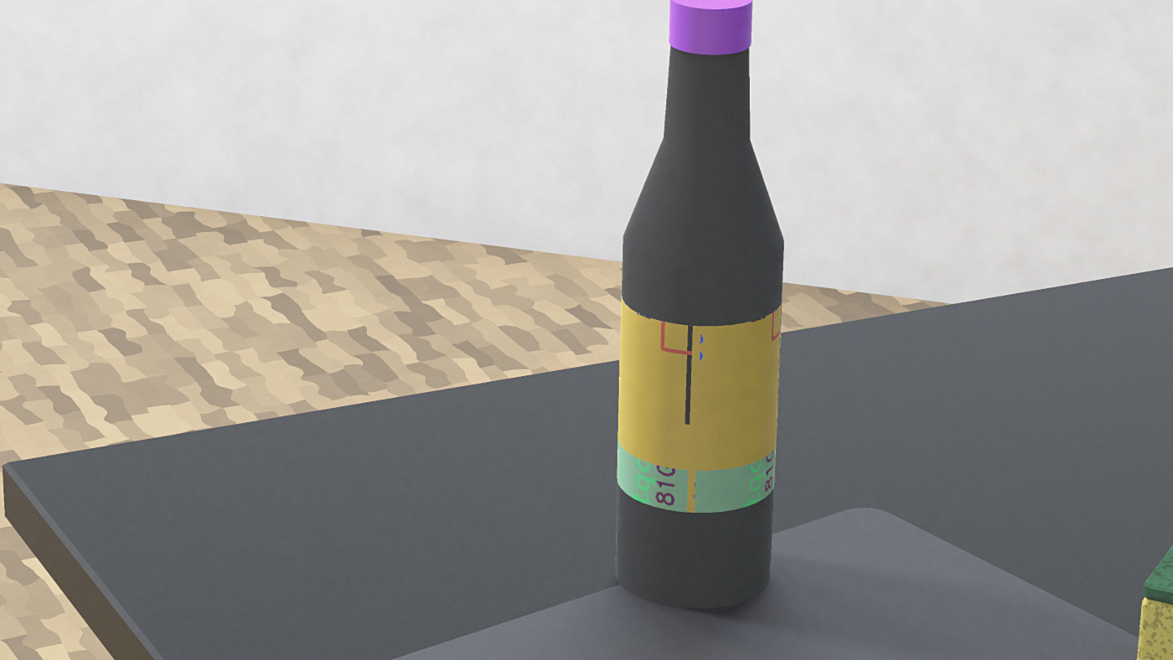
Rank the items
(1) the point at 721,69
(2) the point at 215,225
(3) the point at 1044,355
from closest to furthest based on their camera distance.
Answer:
(1) the point at 721,69 < (3) the point at 1044,355 < (2) the point at 215,225

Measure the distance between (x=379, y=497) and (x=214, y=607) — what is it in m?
0.117

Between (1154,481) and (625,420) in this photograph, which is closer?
(625,420)

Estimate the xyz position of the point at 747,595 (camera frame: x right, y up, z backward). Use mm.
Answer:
(61, -101, -1288)

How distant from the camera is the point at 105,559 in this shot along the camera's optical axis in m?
1.319

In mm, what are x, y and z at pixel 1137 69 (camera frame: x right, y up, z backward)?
(612, 289, -3760)

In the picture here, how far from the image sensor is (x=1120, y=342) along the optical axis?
5.083ft

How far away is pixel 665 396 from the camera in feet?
4.109

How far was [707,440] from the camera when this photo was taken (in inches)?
49.43

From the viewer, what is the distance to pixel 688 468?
126.0 cm

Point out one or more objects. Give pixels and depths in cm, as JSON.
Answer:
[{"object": "bottle", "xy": [700, 335], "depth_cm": 124.0}]

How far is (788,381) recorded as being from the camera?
1.500 meters

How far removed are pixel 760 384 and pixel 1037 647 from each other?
0.142m

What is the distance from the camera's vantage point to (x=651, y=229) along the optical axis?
48.75 inches

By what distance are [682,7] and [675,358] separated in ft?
0.425

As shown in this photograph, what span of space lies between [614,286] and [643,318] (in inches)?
106.61

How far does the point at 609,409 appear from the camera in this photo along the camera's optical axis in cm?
146.7

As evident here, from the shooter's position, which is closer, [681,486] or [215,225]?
[681,486]
